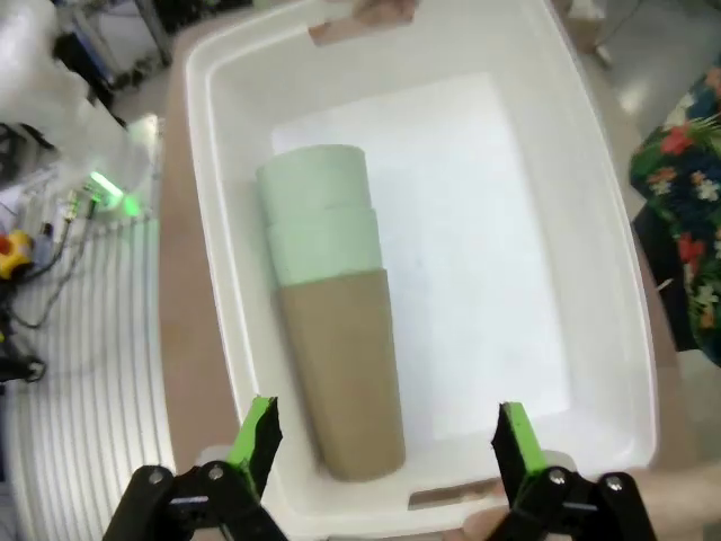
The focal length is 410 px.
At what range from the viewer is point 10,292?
0.625m

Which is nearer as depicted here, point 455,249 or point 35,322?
point 455,249

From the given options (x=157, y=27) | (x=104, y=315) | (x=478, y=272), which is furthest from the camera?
(x=157, y=27)

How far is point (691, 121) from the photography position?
0.359 meters

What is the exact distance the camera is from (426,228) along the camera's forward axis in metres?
0.305

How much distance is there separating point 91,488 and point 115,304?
12.58 inches

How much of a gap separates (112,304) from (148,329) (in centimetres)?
9.4

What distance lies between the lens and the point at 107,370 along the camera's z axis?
56.9 centimetres

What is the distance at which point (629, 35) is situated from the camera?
1.803m

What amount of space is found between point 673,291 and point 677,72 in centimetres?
227.2

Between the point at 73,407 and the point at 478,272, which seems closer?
the point at 478,272

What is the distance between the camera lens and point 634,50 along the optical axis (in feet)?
5.772

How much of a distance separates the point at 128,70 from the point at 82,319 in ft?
6.320

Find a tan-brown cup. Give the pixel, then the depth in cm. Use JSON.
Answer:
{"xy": [346, 373], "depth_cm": 24.2}

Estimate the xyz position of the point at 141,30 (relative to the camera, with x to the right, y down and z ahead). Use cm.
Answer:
(-117.1, -136.6, 162.6)

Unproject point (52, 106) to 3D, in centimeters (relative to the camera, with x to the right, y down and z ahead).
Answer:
(-45.0, -26.4, 42.5)

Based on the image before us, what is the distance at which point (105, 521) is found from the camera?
49.3 centimetres

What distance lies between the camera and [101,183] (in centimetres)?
60.6
